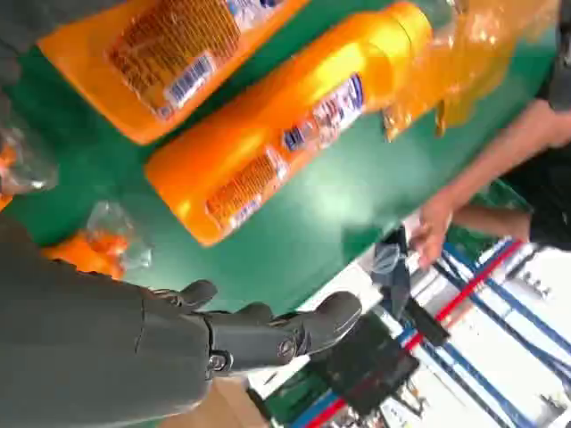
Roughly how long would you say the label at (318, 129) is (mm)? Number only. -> 73
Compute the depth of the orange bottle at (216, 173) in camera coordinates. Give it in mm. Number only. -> 288
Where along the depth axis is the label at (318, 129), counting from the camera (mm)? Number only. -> 304
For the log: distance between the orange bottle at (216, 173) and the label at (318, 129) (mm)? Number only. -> 88
